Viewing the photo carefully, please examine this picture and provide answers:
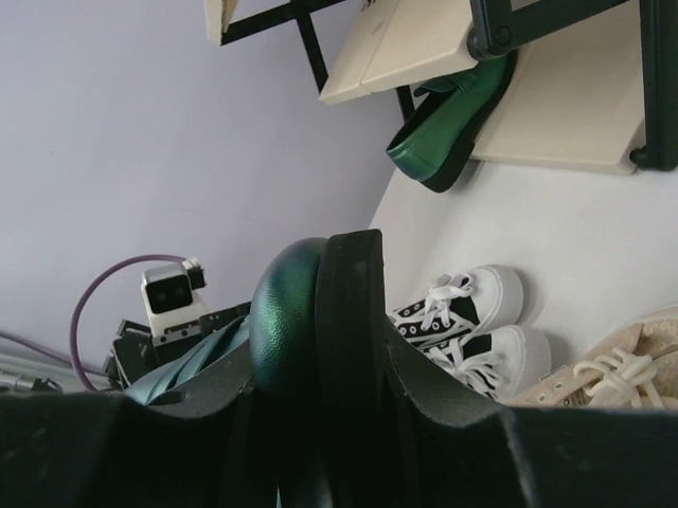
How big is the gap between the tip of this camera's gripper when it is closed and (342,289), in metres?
0.076

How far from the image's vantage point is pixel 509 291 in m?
0.456

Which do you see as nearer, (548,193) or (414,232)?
(548,193)

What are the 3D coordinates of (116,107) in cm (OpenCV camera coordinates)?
(-42.8, -28.8, 78.9)

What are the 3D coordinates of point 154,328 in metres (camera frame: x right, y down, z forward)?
(-0.181, 0.070, 0.404)

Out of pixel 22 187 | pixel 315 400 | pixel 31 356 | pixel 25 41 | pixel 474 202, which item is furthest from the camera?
pixel 31 356

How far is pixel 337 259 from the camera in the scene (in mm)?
78

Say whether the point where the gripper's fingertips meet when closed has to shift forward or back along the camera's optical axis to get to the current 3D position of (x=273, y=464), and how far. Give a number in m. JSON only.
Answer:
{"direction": "back", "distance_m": 0.063}

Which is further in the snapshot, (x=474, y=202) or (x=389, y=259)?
(x=389, y=259)

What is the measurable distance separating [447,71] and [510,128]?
10.34 inches

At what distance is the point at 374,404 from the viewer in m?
0.075

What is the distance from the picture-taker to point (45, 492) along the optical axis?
2.9 cm

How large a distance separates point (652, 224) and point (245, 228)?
0.738 meters

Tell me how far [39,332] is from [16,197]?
28.5cm

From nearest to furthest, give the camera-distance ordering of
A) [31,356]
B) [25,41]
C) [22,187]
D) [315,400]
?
[315,400], [25,41], [22,187], [31,356]

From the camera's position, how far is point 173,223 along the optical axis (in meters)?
0.876

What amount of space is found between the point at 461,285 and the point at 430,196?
11.13 inches

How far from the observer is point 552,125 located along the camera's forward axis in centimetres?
49.0

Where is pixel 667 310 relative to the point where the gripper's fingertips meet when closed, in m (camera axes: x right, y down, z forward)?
(0.237, 0.018, 0.142)

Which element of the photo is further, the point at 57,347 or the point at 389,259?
the point at 57,347

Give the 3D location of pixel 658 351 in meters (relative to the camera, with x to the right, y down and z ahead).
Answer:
(0.204, 0.060, 0.262)

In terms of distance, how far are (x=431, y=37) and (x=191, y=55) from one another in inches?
23.80

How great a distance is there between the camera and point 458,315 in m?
0.481

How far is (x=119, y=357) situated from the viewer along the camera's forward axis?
0.366m

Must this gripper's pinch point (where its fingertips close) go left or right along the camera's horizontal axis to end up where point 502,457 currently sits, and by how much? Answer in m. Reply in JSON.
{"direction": "right", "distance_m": 0.017}

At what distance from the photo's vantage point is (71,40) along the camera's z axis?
2.429 feet

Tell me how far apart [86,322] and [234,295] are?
0.314 metres
